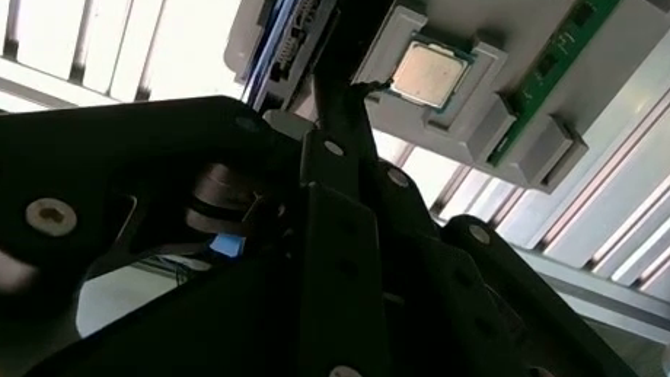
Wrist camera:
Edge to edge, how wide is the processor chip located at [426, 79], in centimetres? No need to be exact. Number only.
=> 3
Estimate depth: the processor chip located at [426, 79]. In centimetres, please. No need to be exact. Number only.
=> 30
